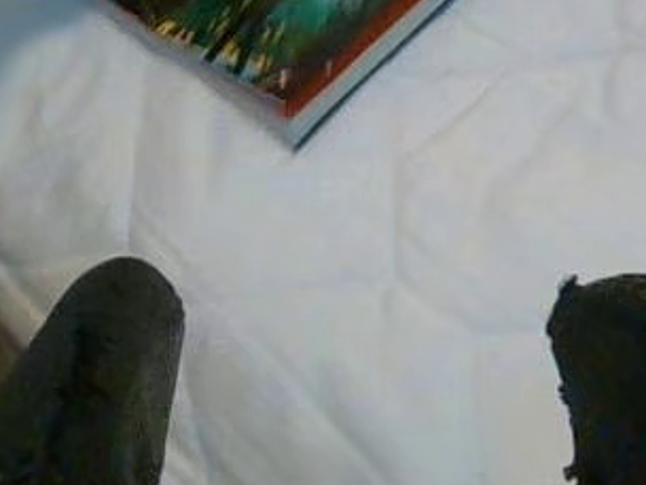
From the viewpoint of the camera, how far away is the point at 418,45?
0.335 m

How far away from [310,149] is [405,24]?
6.3 cm

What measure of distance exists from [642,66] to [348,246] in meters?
0.127

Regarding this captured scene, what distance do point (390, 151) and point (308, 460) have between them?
11.4 cm

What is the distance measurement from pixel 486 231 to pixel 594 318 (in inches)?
7.91

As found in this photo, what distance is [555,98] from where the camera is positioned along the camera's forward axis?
12.34 inches

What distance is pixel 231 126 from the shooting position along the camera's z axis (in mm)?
337

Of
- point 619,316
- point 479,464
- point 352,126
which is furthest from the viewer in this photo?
point 352,126

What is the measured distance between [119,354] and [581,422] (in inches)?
1.98

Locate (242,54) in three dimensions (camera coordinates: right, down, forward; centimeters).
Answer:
(-3.2, -7.4, 33.4)

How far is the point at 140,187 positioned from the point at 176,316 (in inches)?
9.60

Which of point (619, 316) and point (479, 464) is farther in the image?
point (479, 464)

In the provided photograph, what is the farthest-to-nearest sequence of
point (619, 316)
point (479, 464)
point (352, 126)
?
point (352, 126), point (479, 464), point (619, 316)

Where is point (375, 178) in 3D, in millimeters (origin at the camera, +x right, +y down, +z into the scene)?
(19, -23, 311)

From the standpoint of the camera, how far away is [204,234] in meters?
0.321

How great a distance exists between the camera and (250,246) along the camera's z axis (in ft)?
1.027

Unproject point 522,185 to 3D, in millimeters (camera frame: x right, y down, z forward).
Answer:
(69, -20, 299)

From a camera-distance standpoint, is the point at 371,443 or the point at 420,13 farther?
the point at 420,13

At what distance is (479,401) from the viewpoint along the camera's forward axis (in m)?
0.270

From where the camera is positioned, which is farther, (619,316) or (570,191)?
(570,191)

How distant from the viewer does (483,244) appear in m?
0.291

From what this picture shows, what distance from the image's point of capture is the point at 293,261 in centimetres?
30.6

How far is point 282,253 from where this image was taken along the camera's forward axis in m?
0.308
